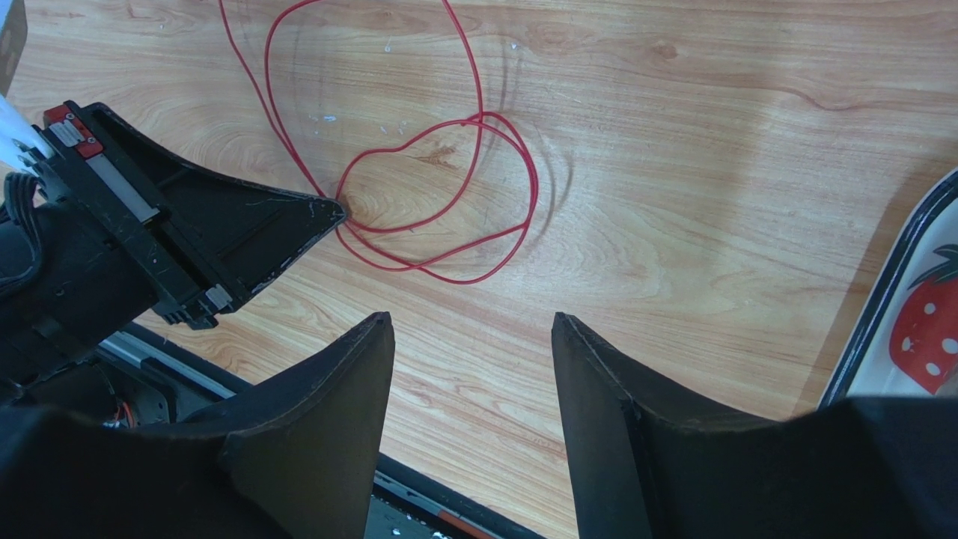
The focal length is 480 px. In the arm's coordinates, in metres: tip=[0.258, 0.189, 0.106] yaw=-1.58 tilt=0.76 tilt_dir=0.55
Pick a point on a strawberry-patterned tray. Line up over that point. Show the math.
Strawberry-patterned tray: pixel (899, 356)
Going straight down, the gripper lands at: (562, 259)
Offset right in the image: about 0.128 m
Offset up in the image: about -0.022 m
Image right, in the arm's axes = (cos(yaw), sin(yaw)) = (cos(-1.58), sin(-1.58)) = (-0.009, -1.000)
Image up, in the arm's axes = (-sin(yaw), cos(yaw)) = (1.000, -0.009)
Move = offset right * image right + offset up * image up = 0.128 * (-0.009, -1.000) + (-0.022) * (1.000, -0.009) = (-0.023, -0.128) m
New position = tip + move = (0.258, 0.189) + (-0.023, -0.128) = (0.235, 0.061) m
Distance to move = sqrt((-0.023)^2 + (-0.128)^2) = 0.130 m
Lined up to begin with (within 0.02 m)? 0.130 >= 0.02, so no
